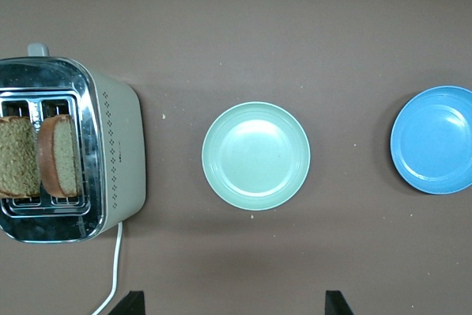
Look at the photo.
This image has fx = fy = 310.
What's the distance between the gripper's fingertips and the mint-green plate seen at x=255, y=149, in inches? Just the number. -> 16.9
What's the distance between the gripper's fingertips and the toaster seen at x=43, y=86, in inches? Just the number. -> 15.4
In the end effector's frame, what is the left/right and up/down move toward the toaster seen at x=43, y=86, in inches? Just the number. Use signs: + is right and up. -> [-10.3, 6.4]
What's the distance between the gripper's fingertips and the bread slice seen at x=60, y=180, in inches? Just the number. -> 12.4
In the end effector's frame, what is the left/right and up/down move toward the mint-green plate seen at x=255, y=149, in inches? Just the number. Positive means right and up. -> [0.4, 3.3]
